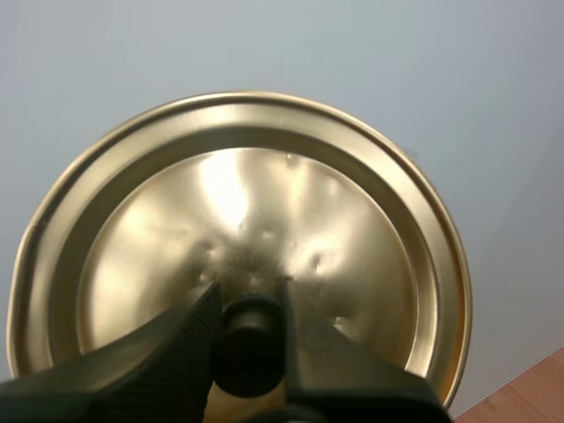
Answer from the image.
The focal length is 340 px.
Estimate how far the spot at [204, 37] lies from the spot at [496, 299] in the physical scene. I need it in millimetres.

487

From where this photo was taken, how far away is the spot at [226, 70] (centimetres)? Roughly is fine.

29

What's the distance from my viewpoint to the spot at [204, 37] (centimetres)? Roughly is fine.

28

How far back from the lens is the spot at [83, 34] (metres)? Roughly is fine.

0.26

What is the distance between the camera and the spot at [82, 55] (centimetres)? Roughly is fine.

27

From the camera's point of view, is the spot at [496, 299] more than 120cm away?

Nope.

